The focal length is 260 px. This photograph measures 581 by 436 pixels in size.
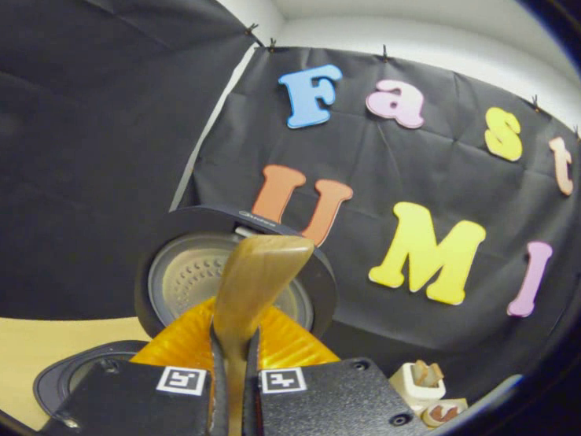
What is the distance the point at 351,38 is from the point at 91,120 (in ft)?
5.44

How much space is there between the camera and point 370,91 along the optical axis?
895 mm

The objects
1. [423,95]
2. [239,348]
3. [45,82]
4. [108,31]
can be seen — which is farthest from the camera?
[423,95]

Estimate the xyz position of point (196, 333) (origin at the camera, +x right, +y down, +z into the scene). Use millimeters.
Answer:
(-40, 63, 102)

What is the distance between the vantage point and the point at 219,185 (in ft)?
2.93

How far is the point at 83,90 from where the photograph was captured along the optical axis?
1.750ft

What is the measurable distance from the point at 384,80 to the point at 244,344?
3.808 ft

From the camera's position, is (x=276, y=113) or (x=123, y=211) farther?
(x=276, y=113)

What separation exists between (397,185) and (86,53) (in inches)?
47.76

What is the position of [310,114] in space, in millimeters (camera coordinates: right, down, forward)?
(96, -453, 916)

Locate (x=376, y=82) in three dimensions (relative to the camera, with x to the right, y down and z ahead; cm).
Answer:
(41.3, -63.5, 90.0)

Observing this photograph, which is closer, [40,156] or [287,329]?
[287,329]

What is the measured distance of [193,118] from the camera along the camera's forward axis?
0.91 meters

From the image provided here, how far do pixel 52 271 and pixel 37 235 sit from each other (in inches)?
6.26

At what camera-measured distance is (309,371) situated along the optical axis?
0.07m

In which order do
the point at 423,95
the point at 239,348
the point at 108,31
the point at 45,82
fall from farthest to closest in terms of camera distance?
the point at 423,95
the point at 108,31
the point at 45,82
the point at 239,348

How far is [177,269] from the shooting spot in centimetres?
24.4

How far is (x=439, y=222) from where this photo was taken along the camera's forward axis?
747 mm

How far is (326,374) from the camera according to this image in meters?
0.07

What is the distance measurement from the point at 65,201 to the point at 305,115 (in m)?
0.96

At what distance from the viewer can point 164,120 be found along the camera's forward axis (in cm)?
79.2

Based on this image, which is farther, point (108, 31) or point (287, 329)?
point (108, 31)

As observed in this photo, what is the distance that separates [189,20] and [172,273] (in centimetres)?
116.2
